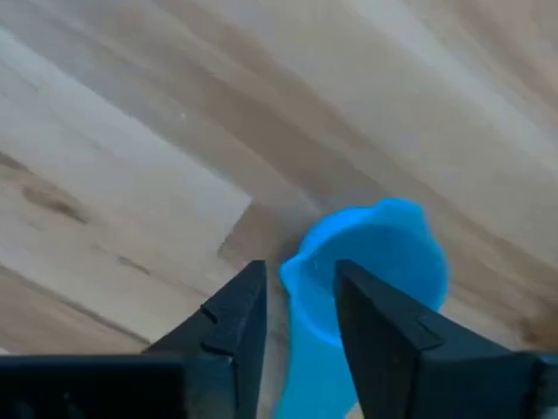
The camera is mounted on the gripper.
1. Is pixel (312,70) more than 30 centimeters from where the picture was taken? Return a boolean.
False
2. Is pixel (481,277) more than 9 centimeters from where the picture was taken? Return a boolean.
True
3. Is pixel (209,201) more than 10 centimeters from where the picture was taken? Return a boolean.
True
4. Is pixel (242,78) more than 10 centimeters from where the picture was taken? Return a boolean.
True
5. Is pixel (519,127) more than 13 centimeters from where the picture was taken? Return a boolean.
True
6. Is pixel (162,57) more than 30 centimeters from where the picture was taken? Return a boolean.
False
